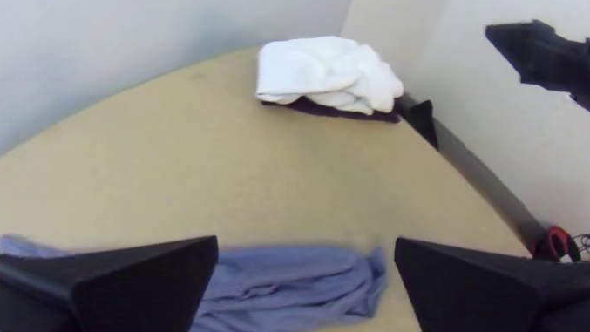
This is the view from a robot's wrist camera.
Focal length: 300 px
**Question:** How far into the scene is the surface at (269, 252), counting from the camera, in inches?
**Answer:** 14.9

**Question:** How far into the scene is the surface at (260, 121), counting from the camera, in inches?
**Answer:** 20.5

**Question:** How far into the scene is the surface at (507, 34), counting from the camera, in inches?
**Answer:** 6.7

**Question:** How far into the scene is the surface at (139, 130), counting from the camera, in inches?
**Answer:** 18.1

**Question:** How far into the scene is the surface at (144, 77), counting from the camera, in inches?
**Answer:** 22.4

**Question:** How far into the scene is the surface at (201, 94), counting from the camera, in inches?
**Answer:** 21.1

